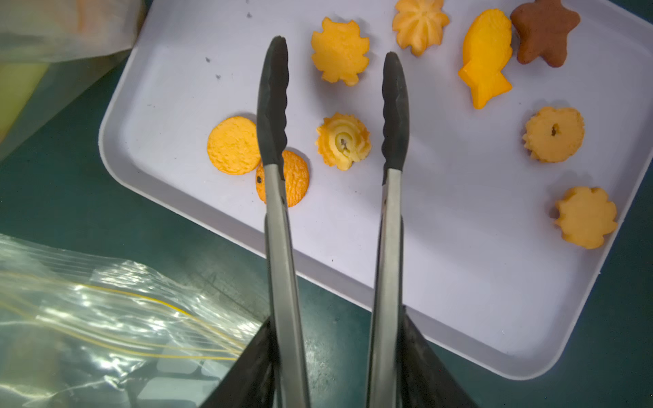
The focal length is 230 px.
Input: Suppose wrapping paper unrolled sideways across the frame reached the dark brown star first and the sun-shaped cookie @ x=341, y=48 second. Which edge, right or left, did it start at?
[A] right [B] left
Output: [A] right
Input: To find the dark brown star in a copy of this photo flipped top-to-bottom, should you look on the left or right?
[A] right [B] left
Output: [A] right
